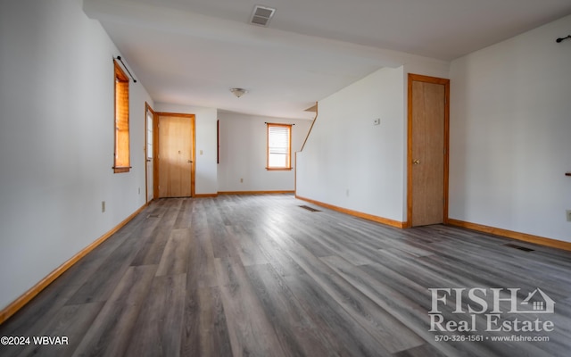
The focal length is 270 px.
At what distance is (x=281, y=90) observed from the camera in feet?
17.1

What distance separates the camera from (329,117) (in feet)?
17.9

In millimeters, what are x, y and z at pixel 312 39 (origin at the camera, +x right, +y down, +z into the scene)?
(318, -1623, 3115)

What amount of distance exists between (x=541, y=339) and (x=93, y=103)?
3676mm

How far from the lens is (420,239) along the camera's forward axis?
3.02 metres

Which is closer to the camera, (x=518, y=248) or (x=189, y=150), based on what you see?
(x=518, y=248)

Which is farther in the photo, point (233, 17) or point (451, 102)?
point (451, 102)

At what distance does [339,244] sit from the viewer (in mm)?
2770

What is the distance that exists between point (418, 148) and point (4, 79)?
4069mm

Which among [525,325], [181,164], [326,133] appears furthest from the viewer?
[181,164]

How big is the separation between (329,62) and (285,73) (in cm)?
79

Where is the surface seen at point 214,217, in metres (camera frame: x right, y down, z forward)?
(-1.12, 0.61, 4.21)

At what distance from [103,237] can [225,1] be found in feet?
8.77

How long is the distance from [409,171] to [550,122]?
4.79 ft

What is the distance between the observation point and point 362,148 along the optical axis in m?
4.39

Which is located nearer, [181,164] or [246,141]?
[181,164]

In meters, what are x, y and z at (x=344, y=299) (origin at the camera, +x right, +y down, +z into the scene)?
(0.36, 0.73, 1.61)

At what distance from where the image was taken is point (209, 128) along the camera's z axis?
22.6 feet

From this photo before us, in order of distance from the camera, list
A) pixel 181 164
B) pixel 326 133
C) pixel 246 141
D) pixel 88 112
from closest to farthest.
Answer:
pixel 88 112, pixel 326 133, pixel 181 164, pixel 246 141

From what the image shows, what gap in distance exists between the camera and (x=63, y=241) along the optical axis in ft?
6.61

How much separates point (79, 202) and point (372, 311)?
97.1 inches

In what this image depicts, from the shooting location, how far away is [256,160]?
26.5 feet

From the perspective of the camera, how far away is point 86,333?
124 cm
